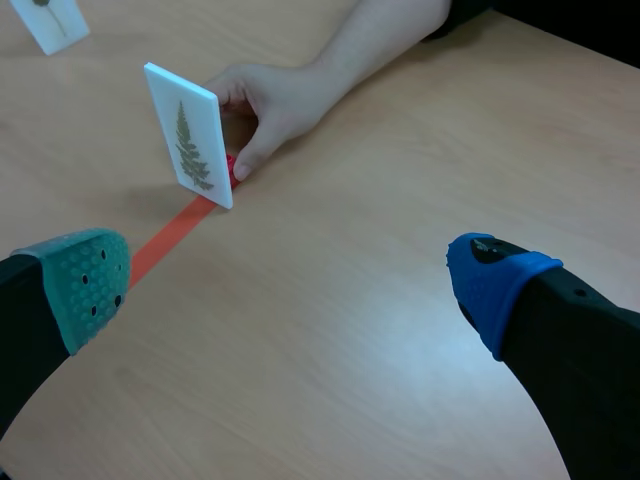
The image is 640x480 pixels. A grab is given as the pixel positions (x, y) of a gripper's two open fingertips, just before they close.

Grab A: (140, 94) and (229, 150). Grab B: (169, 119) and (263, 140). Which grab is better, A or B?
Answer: A

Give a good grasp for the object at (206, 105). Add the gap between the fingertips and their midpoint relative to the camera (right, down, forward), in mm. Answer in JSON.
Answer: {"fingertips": [[144, 93], [231, 146]], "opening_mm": 86, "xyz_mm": [-101, -86, 282]}

